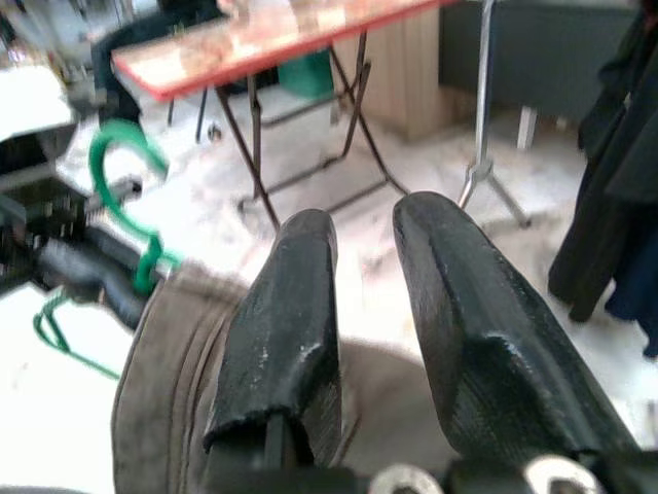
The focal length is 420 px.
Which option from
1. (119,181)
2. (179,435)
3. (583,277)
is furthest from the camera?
(583,277)

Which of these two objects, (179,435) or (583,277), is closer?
(179,435)

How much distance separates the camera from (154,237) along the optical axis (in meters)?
0.203

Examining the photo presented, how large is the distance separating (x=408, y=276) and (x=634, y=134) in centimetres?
69.1

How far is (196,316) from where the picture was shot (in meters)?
0.171

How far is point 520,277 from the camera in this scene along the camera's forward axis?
0.067 metres

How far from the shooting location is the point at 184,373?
0.542 feet

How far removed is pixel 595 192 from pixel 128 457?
0.802 meters

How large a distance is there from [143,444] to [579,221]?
840mm

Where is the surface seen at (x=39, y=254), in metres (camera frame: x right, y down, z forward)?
(-0.153, 0.007, 0.218)

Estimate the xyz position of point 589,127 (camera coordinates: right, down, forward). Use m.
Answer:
(0.521, -0.231, 0.825)

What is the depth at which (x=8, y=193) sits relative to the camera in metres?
0.201

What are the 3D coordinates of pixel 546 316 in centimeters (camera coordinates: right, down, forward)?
(3.5, 1.2, 6.7)

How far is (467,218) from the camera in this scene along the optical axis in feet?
0.263

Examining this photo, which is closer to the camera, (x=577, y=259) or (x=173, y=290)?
(x=173, y=290)

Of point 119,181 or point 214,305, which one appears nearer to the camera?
point 214,305

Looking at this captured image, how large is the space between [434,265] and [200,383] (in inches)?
5.03

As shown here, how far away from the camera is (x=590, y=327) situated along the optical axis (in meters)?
0.961

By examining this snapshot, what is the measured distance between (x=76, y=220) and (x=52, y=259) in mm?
24

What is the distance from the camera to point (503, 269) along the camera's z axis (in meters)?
0.067

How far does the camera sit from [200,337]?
0.551 feet

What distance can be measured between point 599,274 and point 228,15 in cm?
102.5

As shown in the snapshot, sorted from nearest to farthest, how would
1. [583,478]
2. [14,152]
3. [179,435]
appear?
[583,478]
[179,435]
[14,152]
